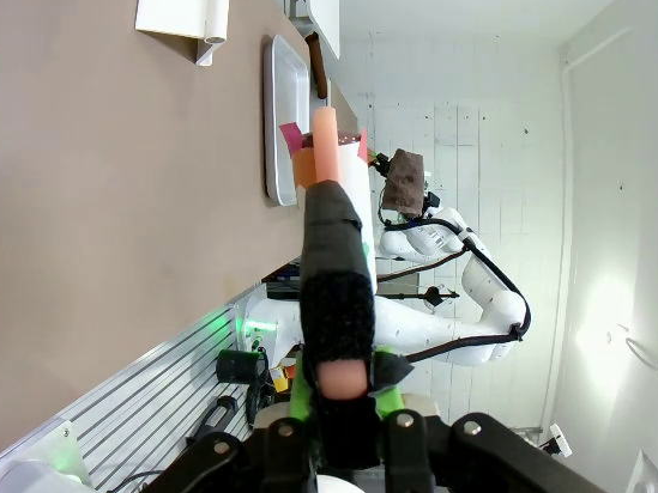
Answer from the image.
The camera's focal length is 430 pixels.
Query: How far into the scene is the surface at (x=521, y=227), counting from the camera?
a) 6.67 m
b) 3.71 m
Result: b) 3.71 m
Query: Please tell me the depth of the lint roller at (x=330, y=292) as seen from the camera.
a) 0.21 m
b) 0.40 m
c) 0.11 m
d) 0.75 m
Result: c) 0.11 m
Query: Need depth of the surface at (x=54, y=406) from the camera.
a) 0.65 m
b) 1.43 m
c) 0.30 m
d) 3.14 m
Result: c) 0.30 m
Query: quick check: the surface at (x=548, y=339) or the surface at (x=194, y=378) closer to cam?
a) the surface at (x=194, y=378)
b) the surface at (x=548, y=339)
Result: a) the surface at (x=194, y=378)
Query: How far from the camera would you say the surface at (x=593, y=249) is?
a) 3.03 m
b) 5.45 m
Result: a) 3.03 m
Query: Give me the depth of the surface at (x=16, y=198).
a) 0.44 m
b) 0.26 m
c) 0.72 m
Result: b) 0.26 m
